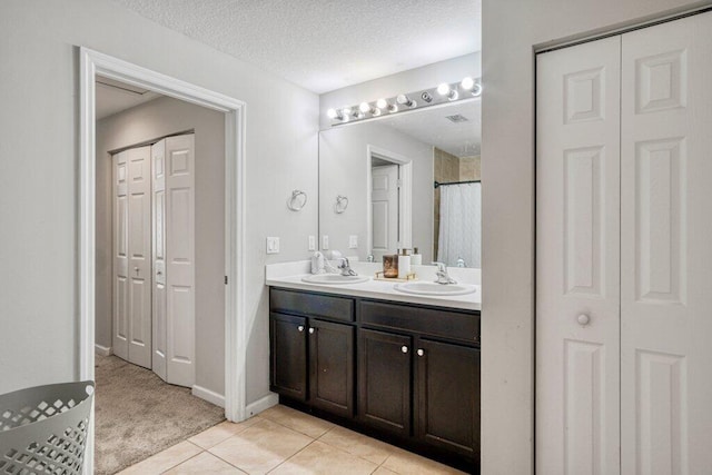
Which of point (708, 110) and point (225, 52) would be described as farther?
point (225, 52)

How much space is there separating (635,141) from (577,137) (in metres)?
0.20

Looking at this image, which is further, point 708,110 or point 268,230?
point 268,230

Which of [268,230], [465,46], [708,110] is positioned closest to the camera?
[708,110]

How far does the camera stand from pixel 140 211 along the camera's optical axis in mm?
3674

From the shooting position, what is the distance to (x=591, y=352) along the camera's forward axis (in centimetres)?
161

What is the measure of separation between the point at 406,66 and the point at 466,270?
1460 mm

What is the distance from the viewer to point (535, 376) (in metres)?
1.72

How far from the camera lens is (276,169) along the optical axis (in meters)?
2.88

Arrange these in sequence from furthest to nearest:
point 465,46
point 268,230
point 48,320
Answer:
point 268,230 > point 465,46 > point 48,320

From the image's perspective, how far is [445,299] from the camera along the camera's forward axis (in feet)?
6.61

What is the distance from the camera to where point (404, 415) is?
2182mm

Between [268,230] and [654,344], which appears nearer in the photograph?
[654,344]

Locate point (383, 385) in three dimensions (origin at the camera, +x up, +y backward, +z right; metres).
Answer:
(-0.86, -2.27, 0.16)

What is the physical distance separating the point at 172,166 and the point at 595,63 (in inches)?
117

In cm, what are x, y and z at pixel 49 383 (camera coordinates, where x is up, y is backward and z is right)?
(-64, -172, -135)

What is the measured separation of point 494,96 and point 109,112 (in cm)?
366

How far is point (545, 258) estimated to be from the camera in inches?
67.0

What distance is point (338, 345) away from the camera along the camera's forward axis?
246cm

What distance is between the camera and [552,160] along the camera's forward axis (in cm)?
168

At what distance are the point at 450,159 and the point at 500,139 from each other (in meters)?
0.91

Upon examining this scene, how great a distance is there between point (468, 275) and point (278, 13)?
1903 mm

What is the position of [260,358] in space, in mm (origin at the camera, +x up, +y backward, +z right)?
(-866, -2787, -680)
